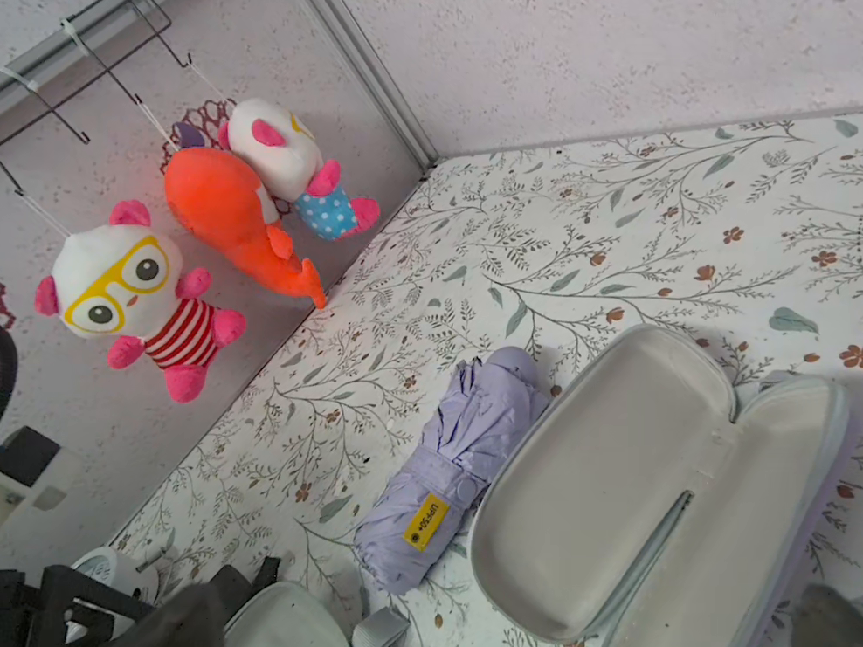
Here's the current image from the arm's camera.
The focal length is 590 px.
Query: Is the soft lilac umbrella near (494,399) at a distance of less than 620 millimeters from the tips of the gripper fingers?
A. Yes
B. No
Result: A.
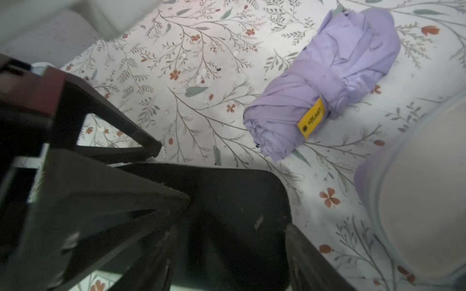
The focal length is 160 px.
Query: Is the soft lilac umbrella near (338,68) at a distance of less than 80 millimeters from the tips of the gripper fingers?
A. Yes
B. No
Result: B.
